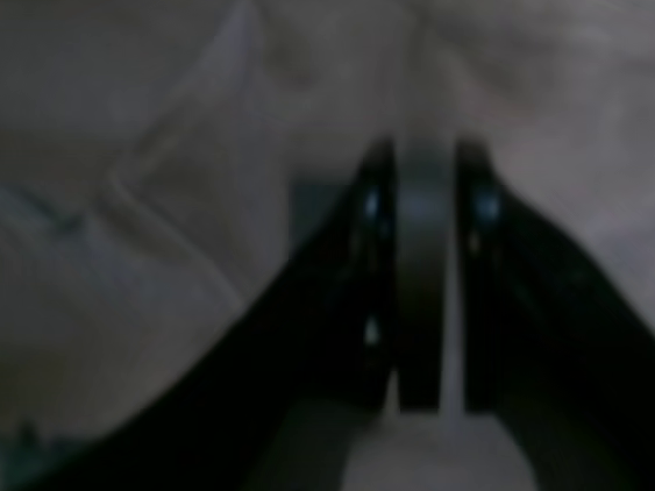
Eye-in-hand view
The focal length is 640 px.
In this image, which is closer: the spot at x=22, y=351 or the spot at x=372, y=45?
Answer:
The spot at x=372, y=45
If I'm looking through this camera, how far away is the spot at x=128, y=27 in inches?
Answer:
Roughly 5.7 inches
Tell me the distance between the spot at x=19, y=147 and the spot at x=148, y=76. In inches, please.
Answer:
Roughly 1.3 inches
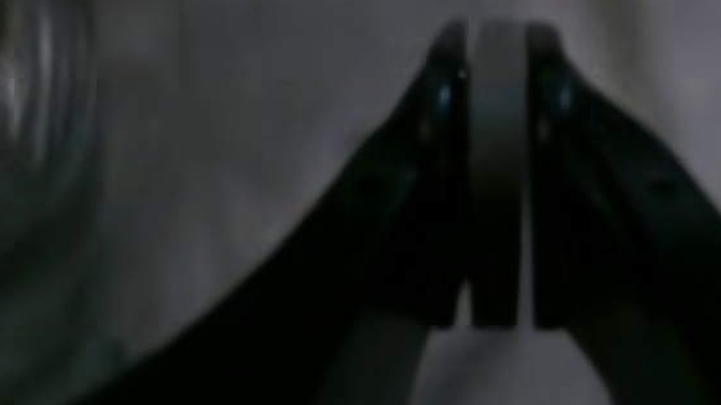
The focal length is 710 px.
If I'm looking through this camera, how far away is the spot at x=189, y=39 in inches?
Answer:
Roughly 8.8 inches
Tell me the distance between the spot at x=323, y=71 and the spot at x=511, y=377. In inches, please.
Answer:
Roughly 4.2 inches
